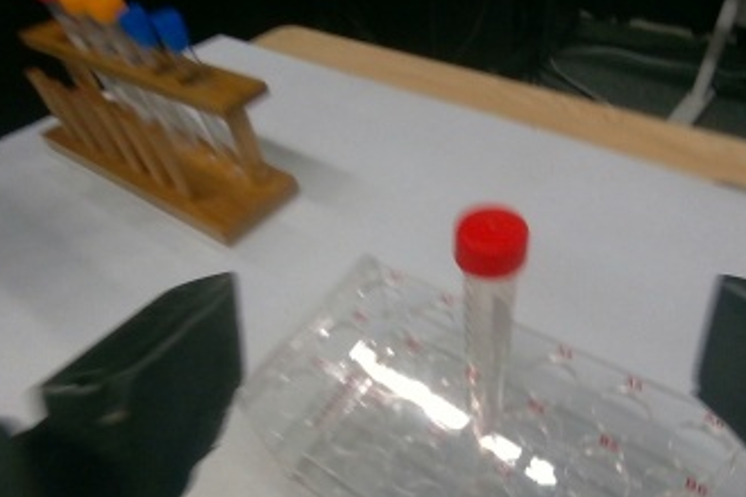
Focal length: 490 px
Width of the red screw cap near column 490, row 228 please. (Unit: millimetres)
Roughly 19 mm.

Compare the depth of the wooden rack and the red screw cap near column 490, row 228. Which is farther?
The wooden rack is further.

